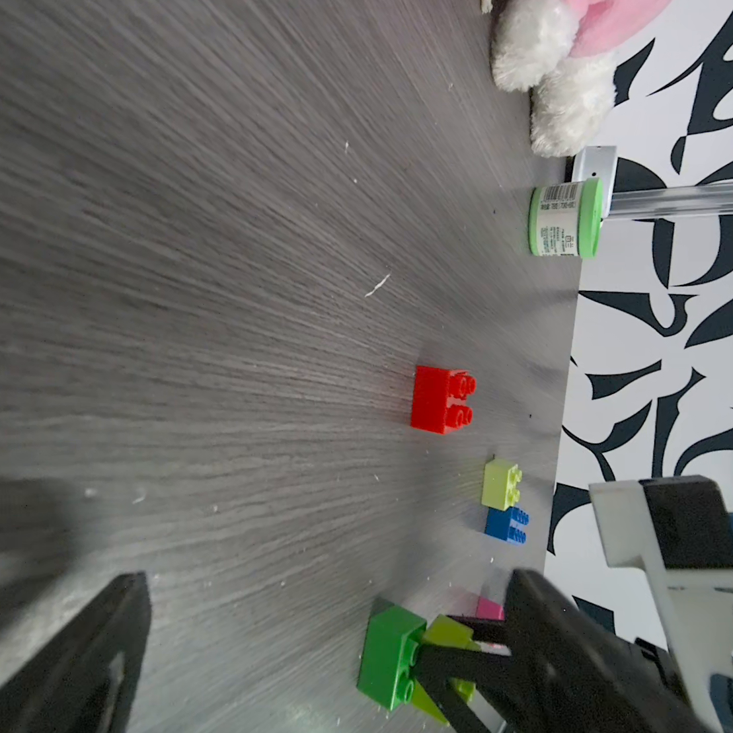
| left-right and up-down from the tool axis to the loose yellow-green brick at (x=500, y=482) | 0.15 m to the right; 0.17 m down. |
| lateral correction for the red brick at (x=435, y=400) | Right. |
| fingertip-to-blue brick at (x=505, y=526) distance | 0.34 m. |
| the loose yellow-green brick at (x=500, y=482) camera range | 0.36 m. |
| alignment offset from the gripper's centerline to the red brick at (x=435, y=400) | 0.06 m to the right; 0.04 m down. |
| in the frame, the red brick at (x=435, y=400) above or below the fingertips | Above. |
